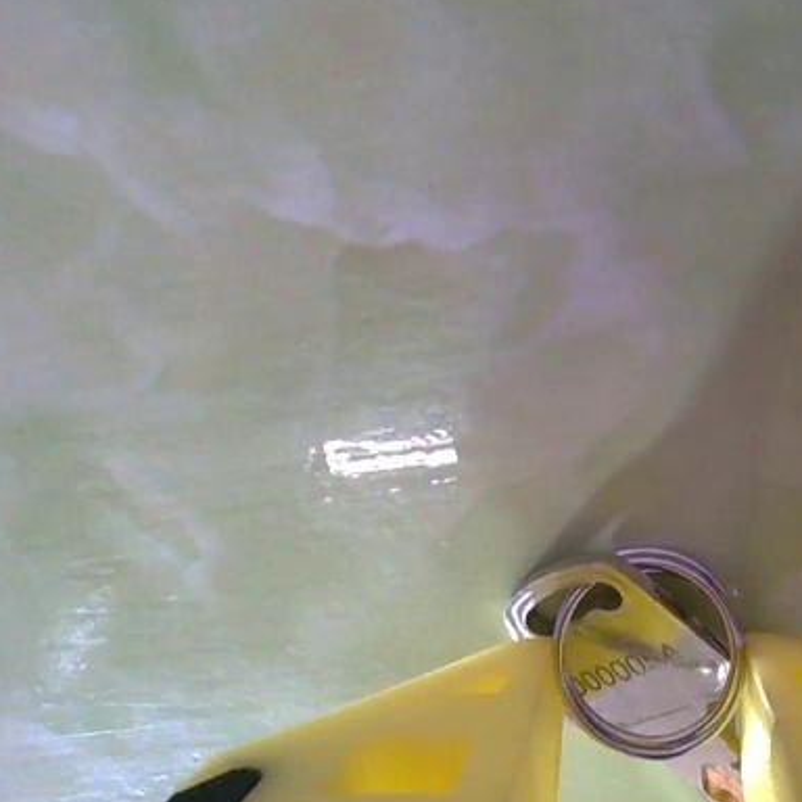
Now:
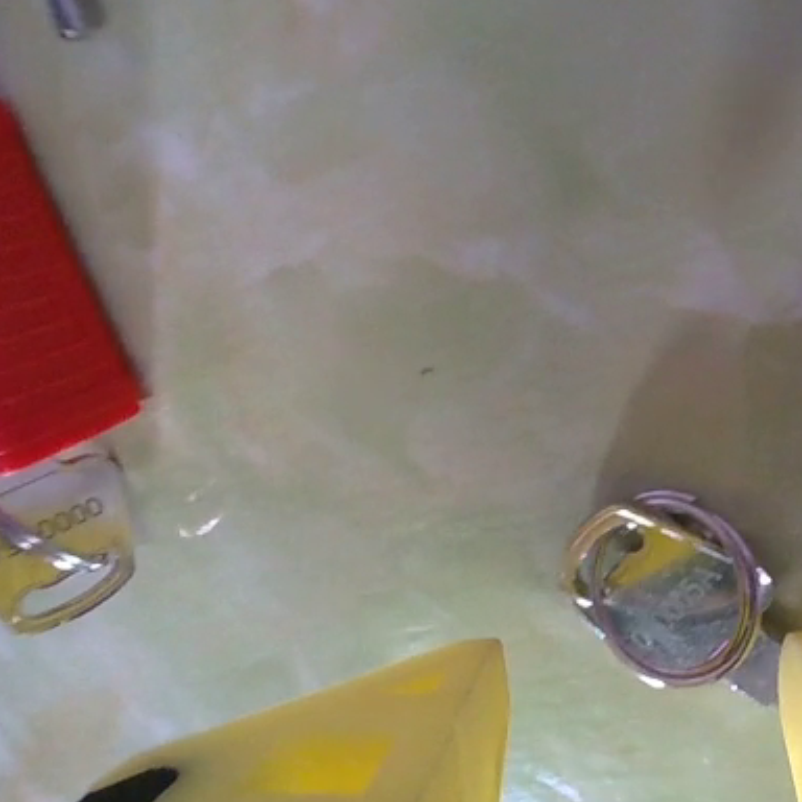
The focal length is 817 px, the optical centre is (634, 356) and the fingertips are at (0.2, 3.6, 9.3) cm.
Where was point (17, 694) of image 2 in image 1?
out of view
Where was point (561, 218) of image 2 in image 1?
[150, 103]
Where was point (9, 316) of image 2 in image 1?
out of view
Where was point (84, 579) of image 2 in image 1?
out of view
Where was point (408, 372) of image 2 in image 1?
out of view
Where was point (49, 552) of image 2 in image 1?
out of view
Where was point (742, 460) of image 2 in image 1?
[329, 382]
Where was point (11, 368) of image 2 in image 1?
out of view
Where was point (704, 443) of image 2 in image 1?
[293, 361]
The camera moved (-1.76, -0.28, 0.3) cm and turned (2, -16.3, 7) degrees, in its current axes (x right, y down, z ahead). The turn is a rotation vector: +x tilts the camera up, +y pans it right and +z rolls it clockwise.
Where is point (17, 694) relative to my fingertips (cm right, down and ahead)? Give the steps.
In image 1: out of view, so can't triangulate
Depth ~ 16.6 cm
Right of the camera ~ -12.7 cm
Down from the camera ~ 7.0 cm
From the fingertips = (right, down, depth) - fingertips = (-12.7, 7.0, 16.6) - (0.2, 3.6, 9.3) = (-12.9, 3.4, 7.3) cm
Between the fingers? no
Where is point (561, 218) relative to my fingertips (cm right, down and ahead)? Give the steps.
In image 1: (150, 103)
Lens distortion: small
With the camera's turn undone = (150, 103) rotated by (-2, 16.3, -7) degrees = (406, 201)
Parallax in x = 406 - 561 = -155 px
Pixels from centre = 406 - 634 = -228 px
Depth = (focal length * move right - pixels from centre * move ahead) / parallax = (817 * (-1.76) - (-228) * 0.3) / (-155) = (-1437.92 - (-68.4)) / (-155) = -1369.52 / (-155) = 8.8 cm
Right of the camera = (x - centre x) * depth / focal length = (561 - 634) * 8.8 / 817 = -0.8 cm
Down from the camera = (y - centre y) * depth / focal length = (218 - 356) * 8.8 / 817 = -1.5 cm
From the fingertips = (right, down, depth) - fingertips = (-0.8, -1.5, 8.8) - (0.2, 3.6, 9.3) = (-1.0, -5.1, -0.5) cm
Between the fingers? no
